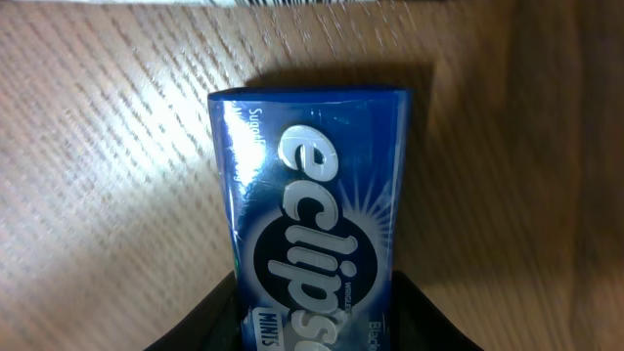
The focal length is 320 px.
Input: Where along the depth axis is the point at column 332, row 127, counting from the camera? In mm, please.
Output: 61 millimeters
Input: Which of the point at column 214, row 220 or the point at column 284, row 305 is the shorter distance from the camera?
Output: The point at column 284, row 305
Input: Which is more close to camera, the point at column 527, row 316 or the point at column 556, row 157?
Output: The point at column 556, row 157
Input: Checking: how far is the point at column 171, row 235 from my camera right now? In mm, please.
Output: 99 millimeters
